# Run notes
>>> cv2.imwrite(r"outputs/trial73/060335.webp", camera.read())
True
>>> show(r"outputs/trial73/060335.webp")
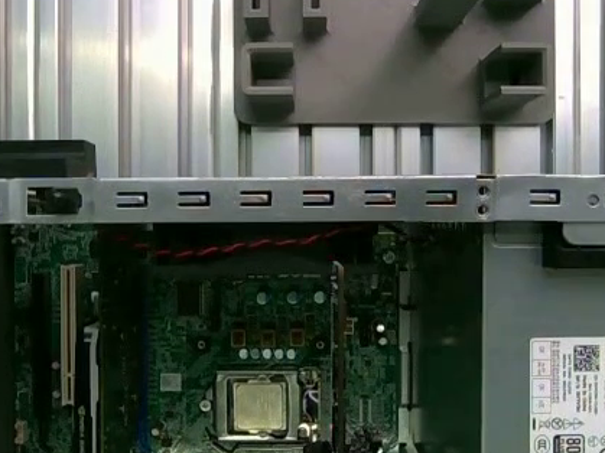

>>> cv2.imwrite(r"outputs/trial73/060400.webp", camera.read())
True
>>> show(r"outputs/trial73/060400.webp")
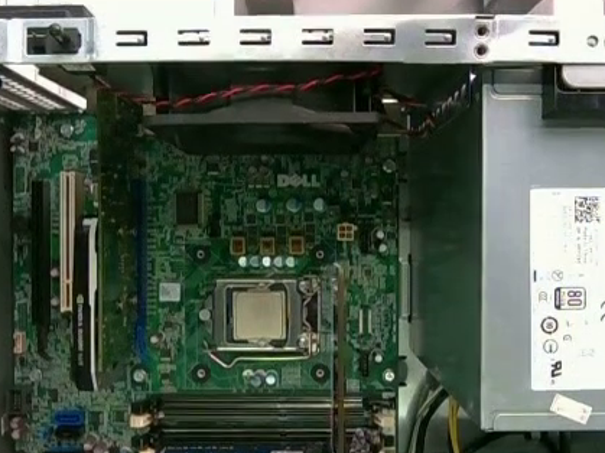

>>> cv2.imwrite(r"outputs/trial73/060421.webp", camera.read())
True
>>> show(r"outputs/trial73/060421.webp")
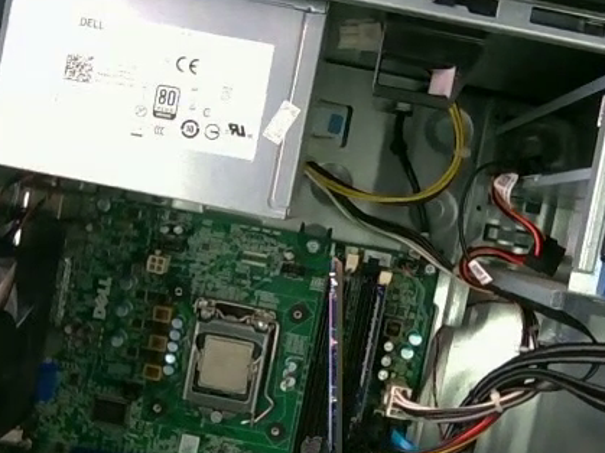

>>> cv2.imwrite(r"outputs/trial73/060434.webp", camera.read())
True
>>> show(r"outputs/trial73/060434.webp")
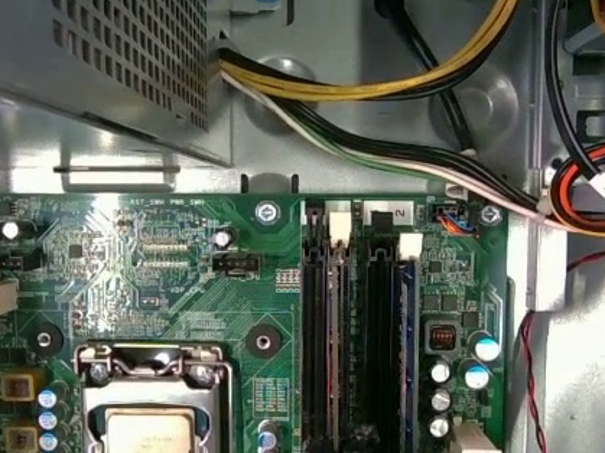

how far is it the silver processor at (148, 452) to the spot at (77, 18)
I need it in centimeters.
15.4 cm
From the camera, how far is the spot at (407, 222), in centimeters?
18.7 cm
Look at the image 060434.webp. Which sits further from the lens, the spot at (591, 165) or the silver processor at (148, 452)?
the silver processor at (148, 452)
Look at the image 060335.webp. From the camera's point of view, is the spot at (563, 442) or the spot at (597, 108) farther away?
the spot at (597, 108)
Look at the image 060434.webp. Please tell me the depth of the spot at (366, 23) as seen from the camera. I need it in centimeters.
19.5 cm
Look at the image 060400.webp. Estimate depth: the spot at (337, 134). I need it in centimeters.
27.4 cm
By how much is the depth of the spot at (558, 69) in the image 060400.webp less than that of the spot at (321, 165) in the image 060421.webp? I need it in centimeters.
15.0 cm
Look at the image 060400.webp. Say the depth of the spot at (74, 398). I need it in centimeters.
35.6 cm
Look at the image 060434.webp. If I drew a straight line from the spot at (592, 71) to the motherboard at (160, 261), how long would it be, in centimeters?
15.6 cm
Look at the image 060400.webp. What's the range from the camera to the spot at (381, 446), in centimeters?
34.0 cm
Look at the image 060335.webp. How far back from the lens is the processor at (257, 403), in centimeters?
35.3 cm
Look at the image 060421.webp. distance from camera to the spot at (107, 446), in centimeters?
35.6 cm
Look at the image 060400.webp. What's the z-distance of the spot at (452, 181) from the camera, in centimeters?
26.1 cm
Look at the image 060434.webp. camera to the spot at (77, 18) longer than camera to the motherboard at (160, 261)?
no
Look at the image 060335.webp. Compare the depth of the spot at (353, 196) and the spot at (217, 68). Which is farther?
the spot at (217, 68)
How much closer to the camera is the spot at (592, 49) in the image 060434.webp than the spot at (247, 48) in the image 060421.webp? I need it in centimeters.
2.7 cm
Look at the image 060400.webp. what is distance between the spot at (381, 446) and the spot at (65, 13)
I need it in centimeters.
28.2 cm
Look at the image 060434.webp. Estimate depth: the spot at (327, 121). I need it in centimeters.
18.2 cm
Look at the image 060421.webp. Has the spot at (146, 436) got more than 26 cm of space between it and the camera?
yes
